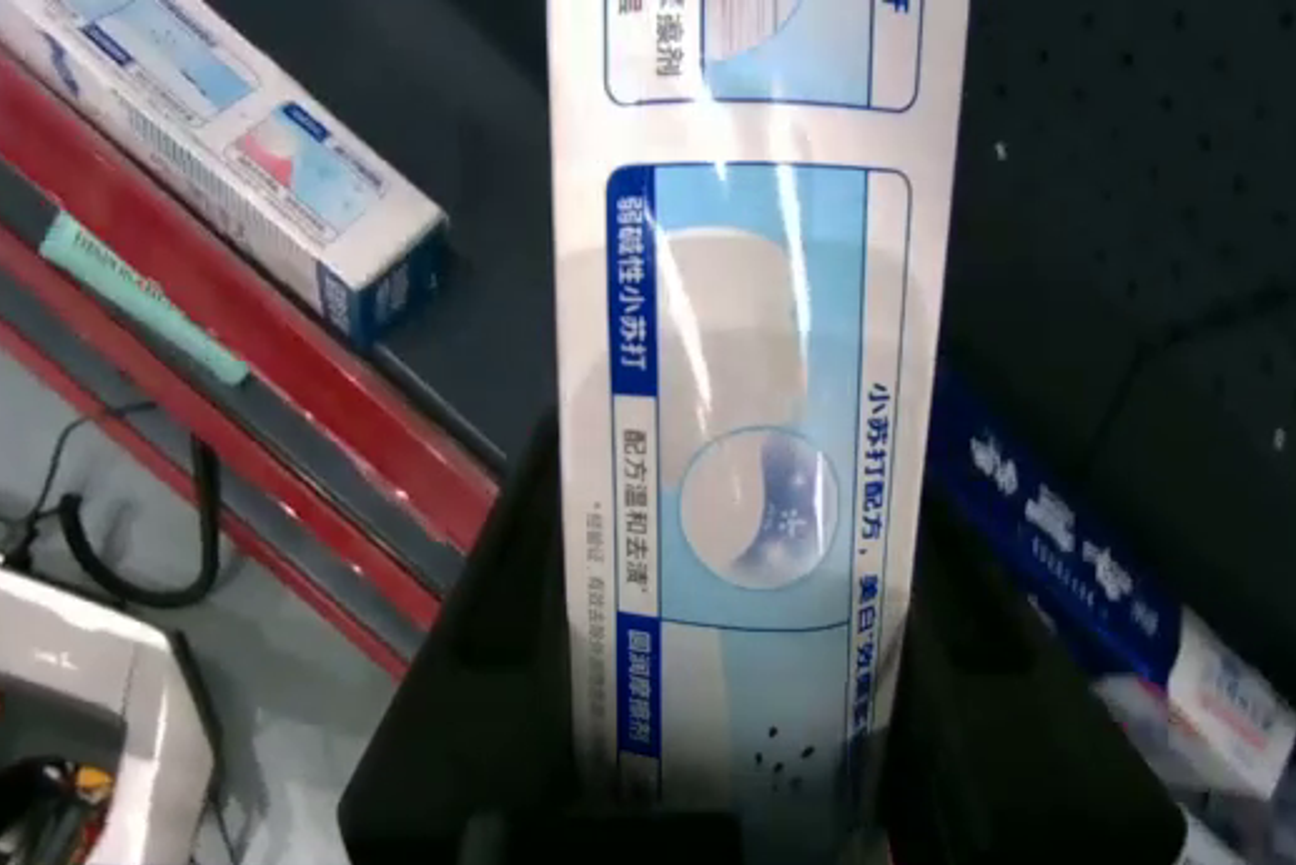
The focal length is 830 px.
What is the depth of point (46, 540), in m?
1.01
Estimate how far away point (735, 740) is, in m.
0.08
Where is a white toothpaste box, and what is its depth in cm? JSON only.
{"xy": [141, 61], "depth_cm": 24.5}
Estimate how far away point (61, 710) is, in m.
0.84
